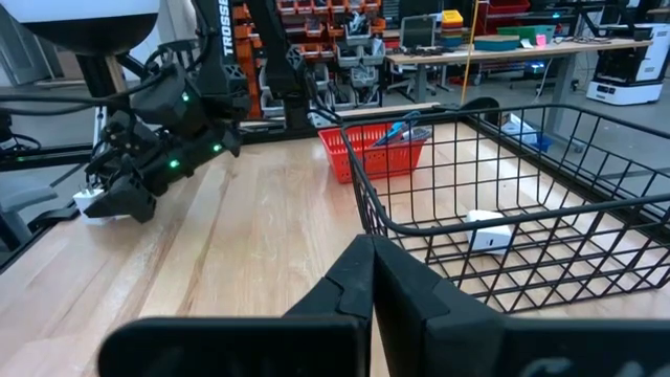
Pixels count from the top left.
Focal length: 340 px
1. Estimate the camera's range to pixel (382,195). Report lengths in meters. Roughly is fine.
approximately 0.46 m
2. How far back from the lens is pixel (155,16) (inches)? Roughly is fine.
approximately 20 in
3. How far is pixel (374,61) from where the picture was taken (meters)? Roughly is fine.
approximately 2.14 m
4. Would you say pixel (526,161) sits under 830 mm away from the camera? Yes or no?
yes
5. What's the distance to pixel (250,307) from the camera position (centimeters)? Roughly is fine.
approximately 32 cm
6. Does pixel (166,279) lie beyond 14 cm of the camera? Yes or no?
yes
